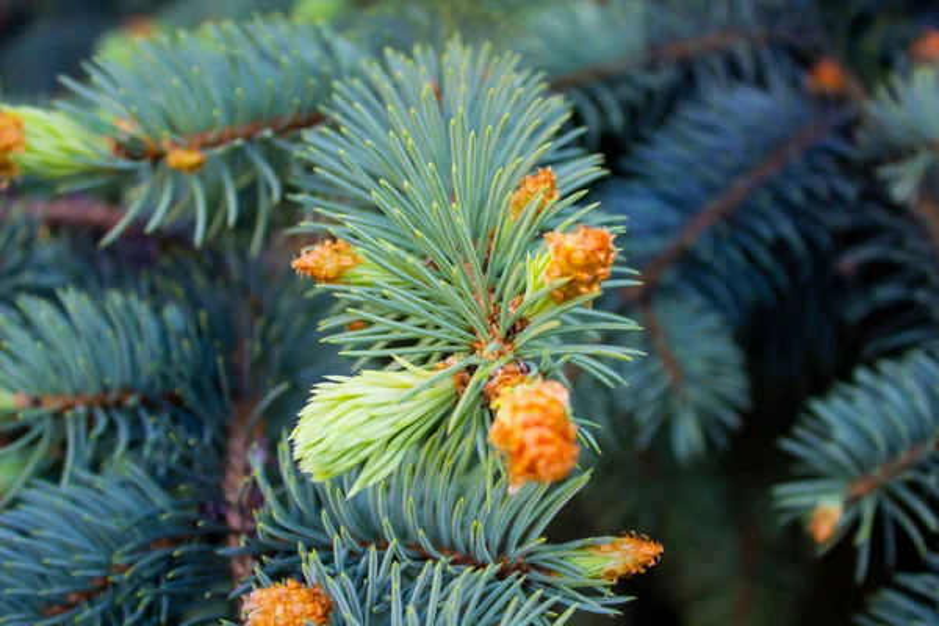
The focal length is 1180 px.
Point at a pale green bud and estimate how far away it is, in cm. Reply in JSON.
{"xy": [370, 421], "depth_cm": 22.7}
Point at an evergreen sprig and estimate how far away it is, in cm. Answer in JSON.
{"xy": [446, 252], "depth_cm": 23.8}
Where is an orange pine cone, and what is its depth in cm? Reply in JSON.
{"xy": [536, 434], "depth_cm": 20.4}
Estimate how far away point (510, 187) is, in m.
0.24
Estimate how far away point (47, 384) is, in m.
0.29
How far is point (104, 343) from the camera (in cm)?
30.3
